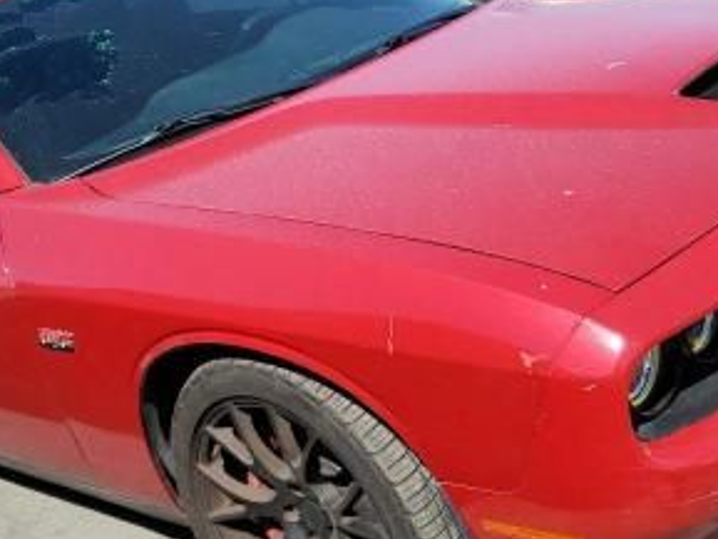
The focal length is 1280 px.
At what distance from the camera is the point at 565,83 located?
9.05 ft

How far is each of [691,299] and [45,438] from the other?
1725mm

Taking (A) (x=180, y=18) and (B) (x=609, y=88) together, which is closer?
(B) (x=609, y=88)

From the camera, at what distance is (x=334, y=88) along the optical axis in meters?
3.09

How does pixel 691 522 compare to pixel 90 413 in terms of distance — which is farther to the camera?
pixel 90 413

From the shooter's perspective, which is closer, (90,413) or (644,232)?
(644,232)

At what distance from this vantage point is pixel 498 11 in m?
3.58

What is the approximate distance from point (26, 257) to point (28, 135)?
0.36m

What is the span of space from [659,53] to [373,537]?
4.02 ft

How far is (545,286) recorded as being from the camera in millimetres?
2044

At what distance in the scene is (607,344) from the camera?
6.42 ft

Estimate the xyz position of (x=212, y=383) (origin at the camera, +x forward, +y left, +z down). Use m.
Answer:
(2.53, 0.29, 0.23)

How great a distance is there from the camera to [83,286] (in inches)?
107

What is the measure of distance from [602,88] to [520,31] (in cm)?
65

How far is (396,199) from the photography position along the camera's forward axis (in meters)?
2.41

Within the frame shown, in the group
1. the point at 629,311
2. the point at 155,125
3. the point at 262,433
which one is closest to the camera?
the point at 629,311

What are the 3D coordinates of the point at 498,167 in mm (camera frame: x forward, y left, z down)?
(2446, -266, -195)

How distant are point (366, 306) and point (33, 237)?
991 mm

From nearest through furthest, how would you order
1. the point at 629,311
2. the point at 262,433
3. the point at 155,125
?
1. the point at 629,311
2. the point at 262,433
3. the point at 155,125

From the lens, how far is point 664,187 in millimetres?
2254

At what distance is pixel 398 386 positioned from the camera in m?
2.19

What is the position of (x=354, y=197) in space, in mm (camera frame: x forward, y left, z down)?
(2463, 10, -139)

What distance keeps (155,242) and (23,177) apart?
54cm
